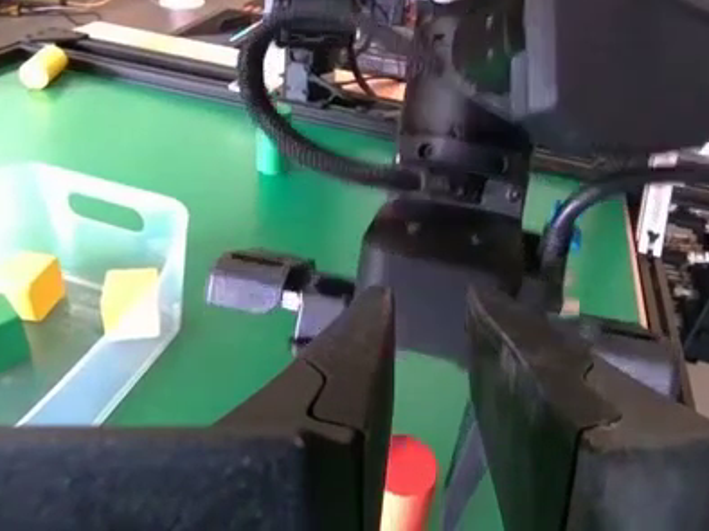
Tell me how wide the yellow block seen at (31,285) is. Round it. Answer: 3 centimeters.
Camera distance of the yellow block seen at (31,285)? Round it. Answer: 34 centimeters.
